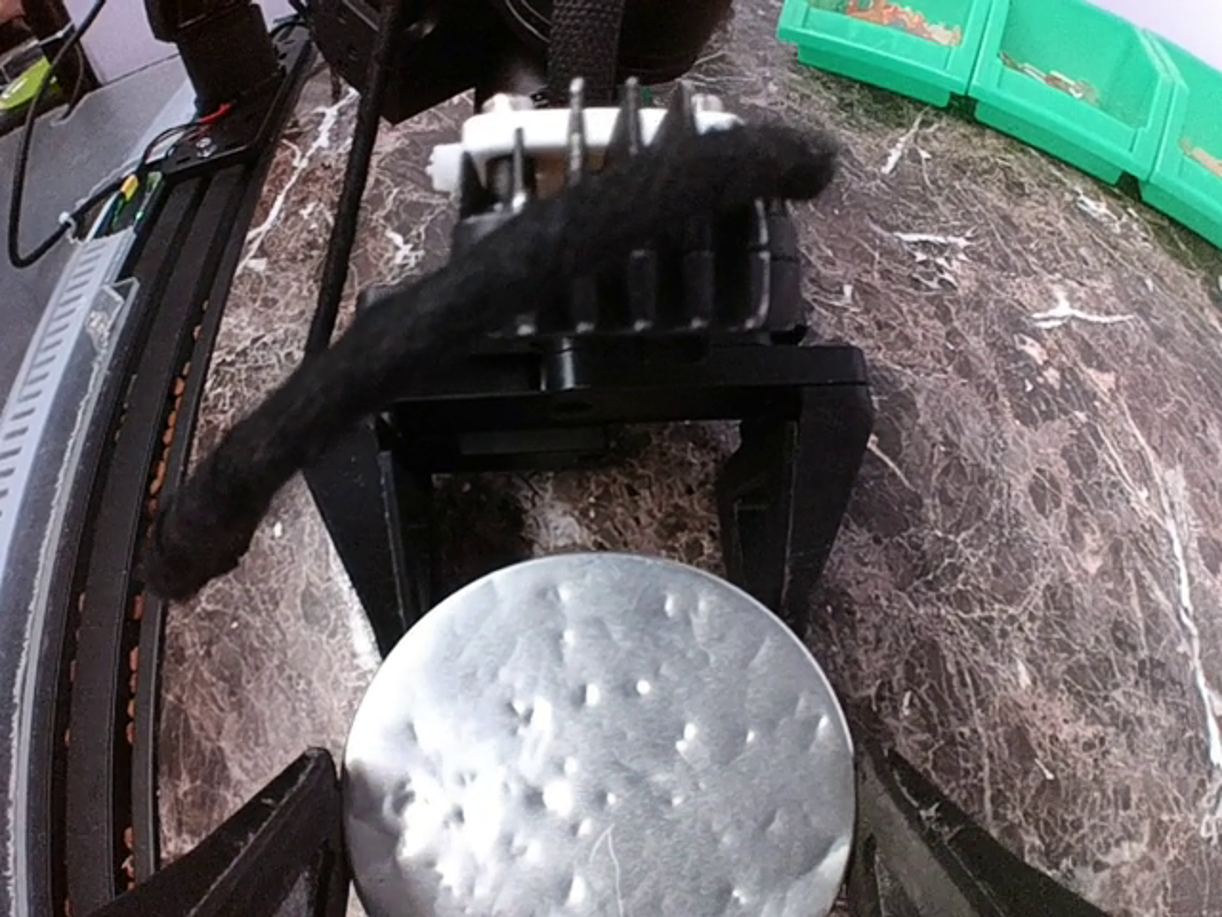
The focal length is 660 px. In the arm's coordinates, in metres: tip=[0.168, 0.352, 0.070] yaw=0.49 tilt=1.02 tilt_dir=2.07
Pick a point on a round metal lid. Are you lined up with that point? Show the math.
Round metal lid: pixel (600, 734)
Spot straight below the gripper: (595, 792)
Error right in the image: about 0.001 m
Error up in the image: about 0.008 m
Image right, in the arm's axes = (cos(yaw), sin(yaw)) = (cos(0.49), sin(0.49)) = (0.882, 0.471)
Image up, in the arm's axes = (-sin(yaw), cos(yaw)) = (-0.471, 0.882)
Move = error right * image right + error up * image up = 0.001 * (0.882, 0.471) + 0.008 * (-0.471, 0.882) = (-0.003, 0.008) m
New position = tip + move = (0.168, 0.352) + (-0.003, 0.008) = (0.165, 0.360) m
Distance to move = sqrt((-0.003)^2 + 0.008^2) = 0.009 m
Lined up (within 0.02 m)? 0.009 < 0.02, so yes
